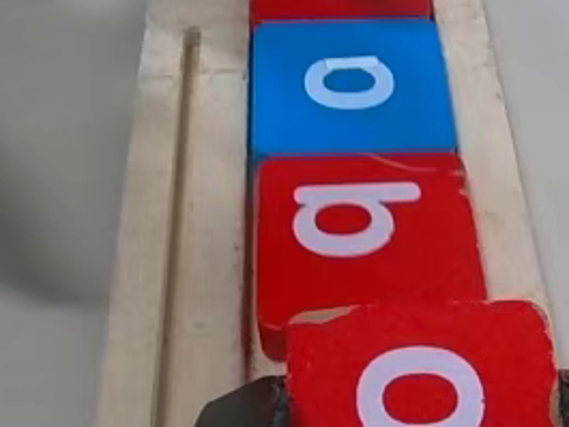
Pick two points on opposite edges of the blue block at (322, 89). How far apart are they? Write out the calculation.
True size ~ 3.0 cm
Edges: (252, 93), (447, 82)
Apparent size = sqrt((447 - 252)**2 + (93 - 82)**2) = 195 px
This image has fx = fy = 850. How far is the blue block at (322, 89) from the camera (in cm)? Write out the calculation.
Distance from the camera = focal length * true size / apparent size = 850 * 3.0 / 195 = 13.1 cm
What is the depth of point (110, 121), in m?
0.144
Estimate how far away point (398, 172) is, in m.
0.120
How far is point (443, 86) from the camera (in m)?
0.131
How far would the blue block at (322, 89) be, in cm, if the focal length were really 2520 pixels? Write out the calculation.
Distance from the camera = focal length * true size / apparent size = 2520 * 3.0 / 195 = 38.8 cm
